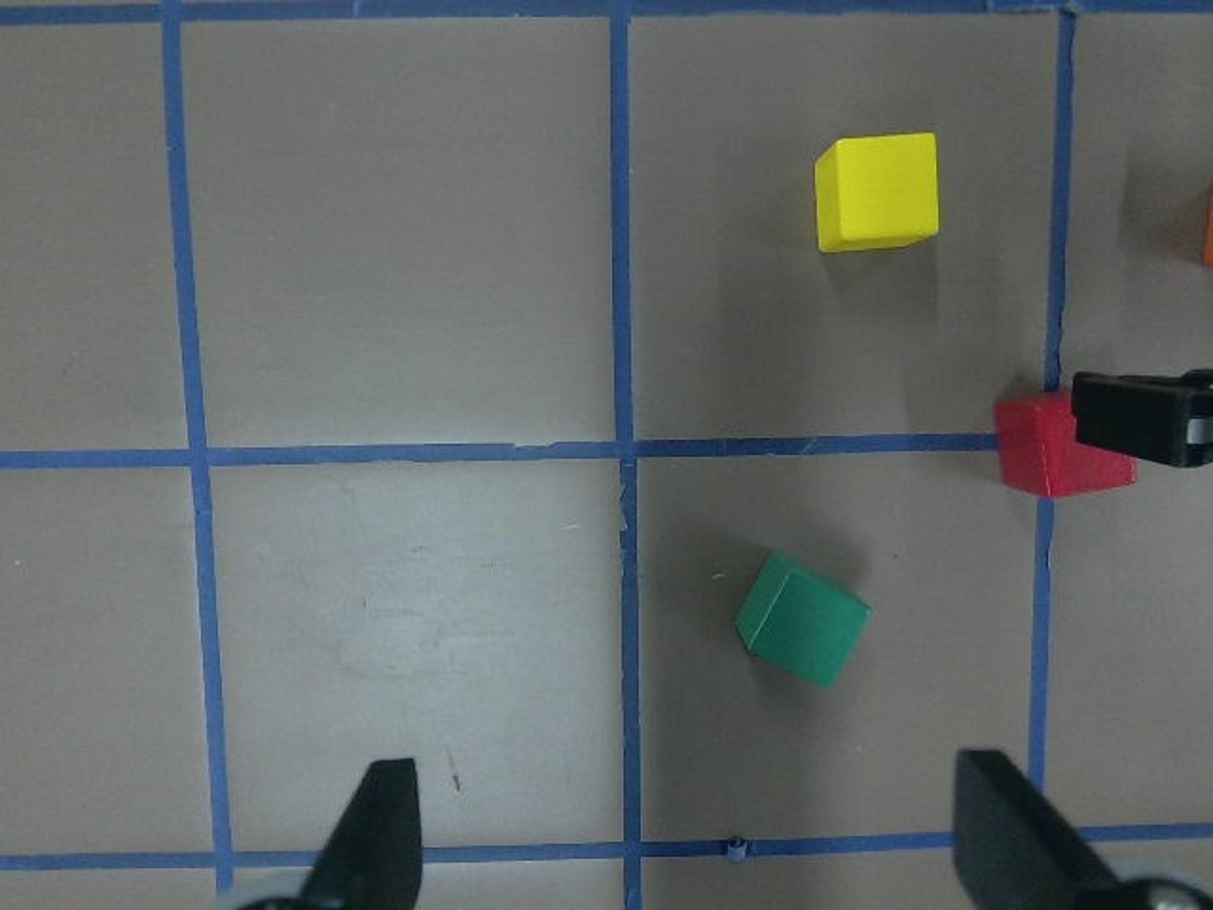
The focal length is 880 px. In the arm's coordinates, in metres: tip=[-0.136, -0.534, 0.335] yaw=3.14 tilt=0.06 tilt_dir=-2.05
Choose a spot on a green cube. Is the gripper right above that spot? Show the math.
Green cube: pixel (802, 624)
Spot straight below the gripper: (621, 525)
Error right in the picture ≈ 0.091 m
Error up in the picture ≈ -0.048 m
Picture right, in the arm's axes = (cos(yaw), sin(yaw)) = (cos(3.14), sin(3.14)) = (-1.000, 0.002)
Picture up, in the arm's axes = (-sin(yaw), cos(yaw)) = (-0.002, -1.000)
Move = error right × picture right + error up × picture up = 0.091 × (-1.000, 0.002) + (-0.048) × (-0.002, -1.000) = (-0.091, 0.048) m
Target = tip + move = (-0.136, -0.534) + (-0.091, 0.048) = (-0.227, -0.486) m
Length of the move = √((-0.091)² + 0.048²) = 0.103 m
Lined up (within 0.02 m)? 0.103 ≥ 0.02, so no
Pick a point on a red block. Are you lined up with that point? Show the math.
Red block: pixel (1047, 463)
Spot straight below the gripper: (621, 525)
Error right in the picture ≈ 0.217 m
Error up in the picture ≈ 0.033 m
Picture right, in the arm's axes = (cos(yaw), sin(yaw)) = (cos(3.14), sin(3.14)) = (-1.000, 0.002)
Picture up, in the arm's axes = (-sin(yaw), cos(yaw)) = (-0.002, -1.000)
Move = error right × picture right + error up × picture up = 0.217 × (-1.000, 0.002) + 0.033 × (-0.002, -1.000) = (-0.217, -0.033) m
Target = tip + move = (-0.136, -0.534) + (-0.217, -0.033) = (-0.353, -0.567) m
Length of the move = √((-0.217)² + (-0.033)²) = 0.219 m
Lined up (within 0.02 m)? 0.219 ≥ 0.02, so no
